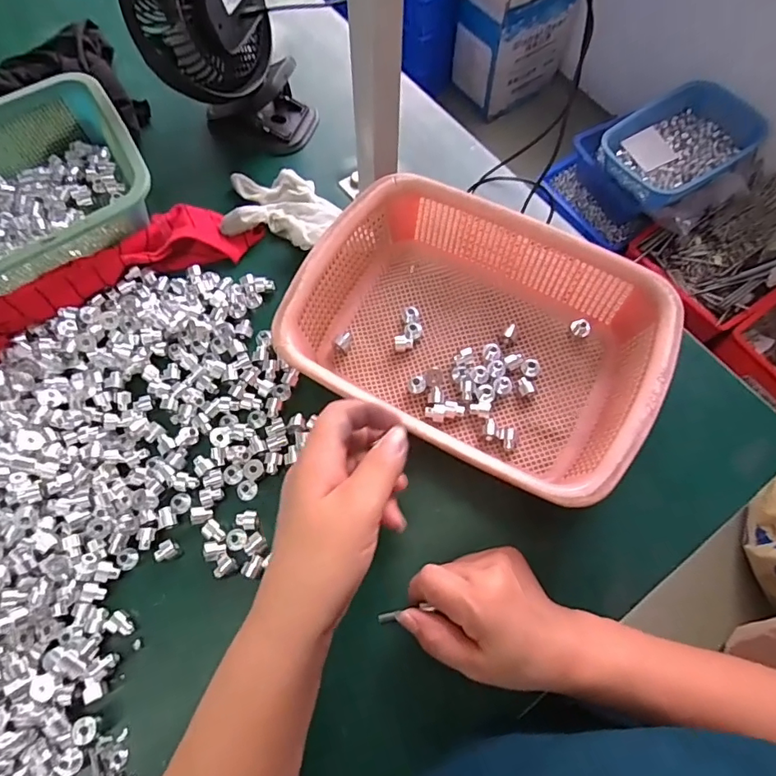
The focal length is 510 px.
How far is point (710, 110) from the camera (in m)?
1.158
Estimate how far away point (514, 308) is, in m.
0.401
